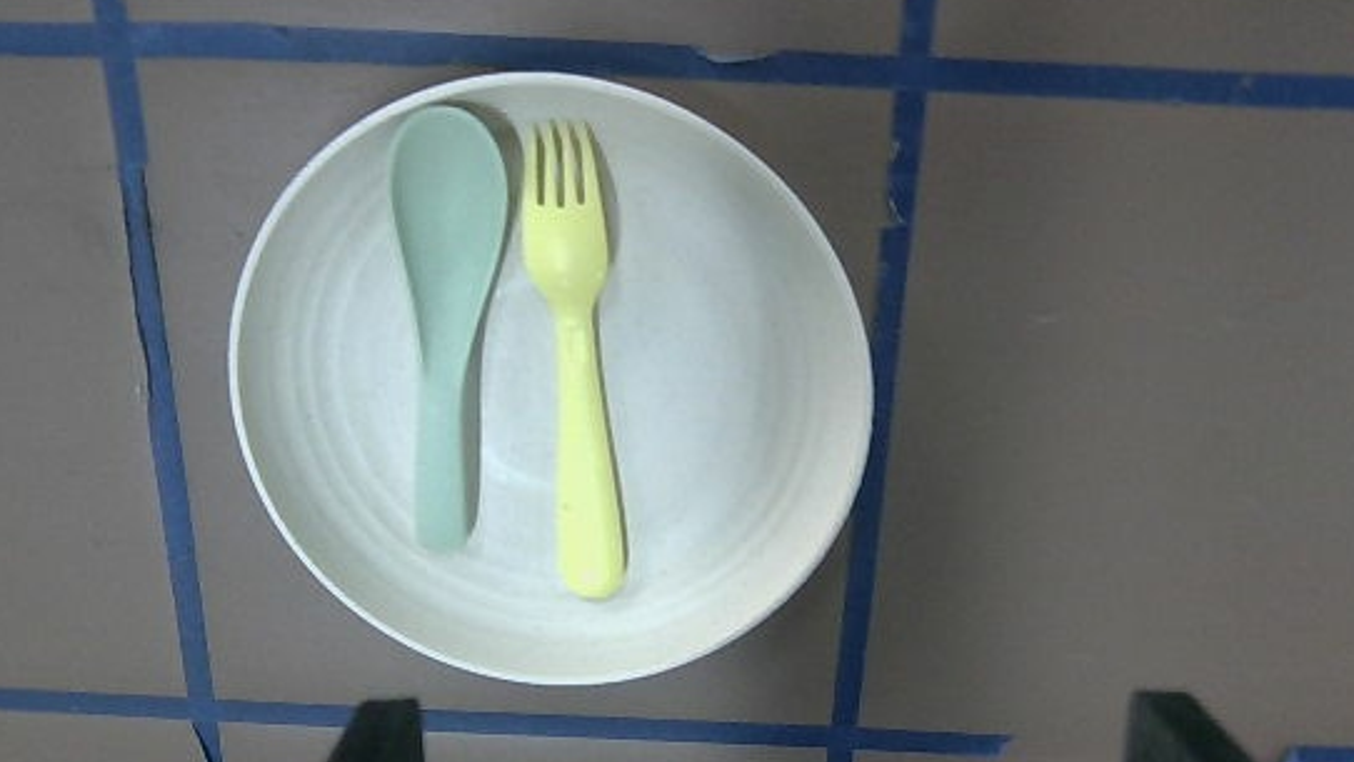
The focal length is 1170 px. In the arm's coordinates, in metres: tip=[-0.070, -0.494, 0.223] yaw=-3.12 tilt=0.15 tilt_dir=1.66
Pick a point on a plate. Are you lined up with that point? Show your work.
Plate: pixel (730, 318)
Where the gripper would land: (730, 308)
Error right in the picture ≈ 0.000 m
Error up in the picture ≈ -0.003 m
Picture right, in the arm's axes = (cos(yaw), sin(yaw)) = (cos(-3.12), sin(-3.12)) = (-1.000, -0.022)
Picture up, in the arm's axes = (-sin(yaw), cos(yaw)) = (0.022, -1.000)
Move = error right × picture right + error up × picture up = 0.000 × (-1.000, -0.022) + (-0.003) × (0.022, -1.000) = (0.000, 0.003) m
Goal = tip + move = (-0.070, -0.494) + (0.000, 0.003) = (-0.070, -0.491) m
Distance to move = √(0.000² + 0.003²) = 0.003 m
Lined up (within 0.02 m)? 0.003 < 0.02, so yes
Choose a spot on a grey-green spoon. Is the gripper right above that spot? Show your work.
Grey-green spoon: pixel (448, 168)
Where the gripper would land: (730, 308)
Error right in the picture ≈ -0.082 m
Error up in the picture ≈ 0.048 m
Picture right, in the arm's axes = (cos(yaw), sin(yaw)) = (cos(-3.12), sin(-3.12)) = (-1.000, -0.022)
Picture up, in the arm's axes = (-sin(yaw), cos(yaw)) = (0.022, -1.000)
Move = error right × picture right + error up × picture up = -0.082 × (-1.000, -0.022) + 0.048 × (0.022, -1.000) = (0.083, -0.046) m
Goal = tip + move = (-0.070, -0.494) + (0.083, -0.046) = (0.013, -0.540) m
Distance to move = √(0.083² + (-0.046)²) = 0.095 m
Lined up (within 0.02 m)? 0.095 ≥ 0.02, so no
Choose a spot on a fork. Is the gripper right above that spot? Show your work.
Fork: pixel (563, 241)
Where the gripper would land: (730, 308)
Error right in the picture ≈ -0.050 m
Error up in the picture ≈ 0.026 m
Picture right, in the arm's axes = (cos(yaw), sin(yaw)) = (cos(-3.12), sin(-3.12)) = (-1.000, -0.022)
Picture up, in the arm's axes = (-sin(yaw), cos(yaw)) = (0.022, -1.000)
Move = error right × picture right + error up × picture up = -0.050 × (-1.000, -0.022) + 0.026 × (0.022, -1.000) = (0.051, -0.025) m
Goal = tip + move = (-0.070, -0.494) + (0.051, -0.025) = (-0.019, -0.519) m
Distance to move = √(0.051² + (-0.025)²) = 0.057 m
Lined up (within 0.02 m)? 0.057 ≥ 0.02, so no
